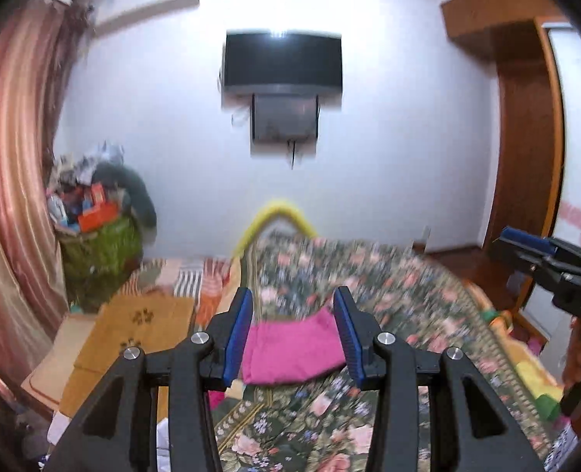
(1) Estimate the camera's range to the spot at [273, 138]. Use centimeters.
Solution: ~133.3 cm
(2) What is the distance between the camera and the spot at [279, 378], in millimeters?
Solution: ~425 mm
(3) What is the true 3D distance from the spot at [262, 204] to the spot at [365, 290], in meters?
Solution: ~1.028 m
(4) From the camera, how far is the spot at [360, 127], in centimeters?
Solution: ~143.8 cm
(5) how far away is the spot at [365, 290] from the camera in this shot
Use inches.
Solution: ~27.4 in
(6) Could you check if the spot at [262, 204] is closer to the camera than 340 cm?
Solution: Yes
